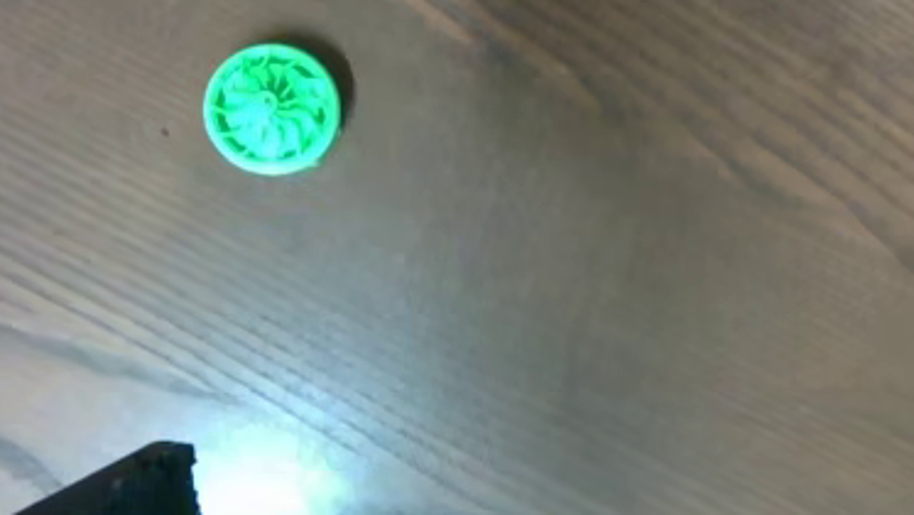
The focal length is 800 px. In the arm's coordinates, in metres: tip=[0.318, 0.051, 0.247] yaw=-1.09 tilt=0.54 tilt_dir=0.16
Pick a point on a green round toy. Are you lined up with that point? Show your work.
Green round toy: at (270, 106)
Spot straight below the gripper: (454, 314)
Offset right in the image ~ -0.075 m
Offset up in the image ~ 0.085 m
Image right, in the arm's axes = (cos(yaw), sin(yaw)) = (cos(-1.09), sin(-1.09)) = (0.462, -0.887)
Image up, in the arm's axes = (-sin(yaw), cos(yaw)) = (0.887, 0.462)
Move = offset right * image right + offset up * image up = -0.075 * (0.462, -0.887) + 0.085 * (0.887, 0.462) = (0.041, 0.106) m
Target = tip + move = (0.318, 0.051) + (0.041, 0.106) = (0.359, 0.157) m
Length of the move = sqrt(0.041**2 + 0.106**2) = 0.114 m
Lined up (within 0.02 m)? 0.114 >= 0.02, so no
